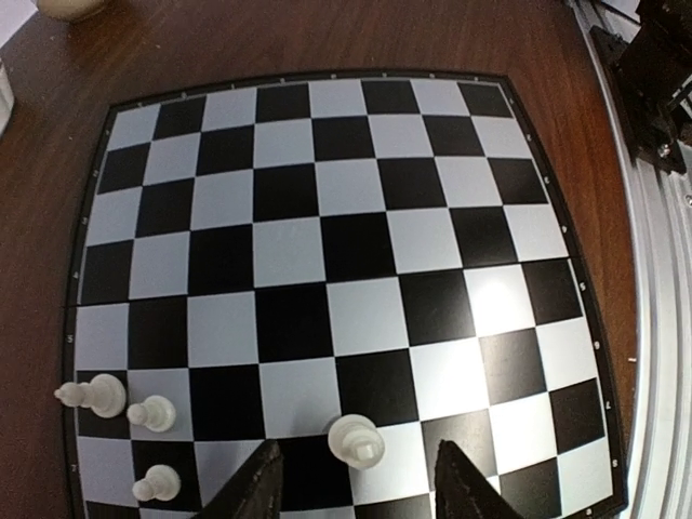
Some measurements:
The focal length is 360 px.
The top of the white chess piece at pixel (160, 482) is 4.0 cm above the work surface.
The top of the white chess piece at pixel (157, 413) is 4.0 cm above the work surface.
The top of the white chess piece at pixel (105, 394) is 5.1 cm above the work surface.
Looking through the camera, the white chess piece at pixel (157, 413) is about 12.4 cm away.
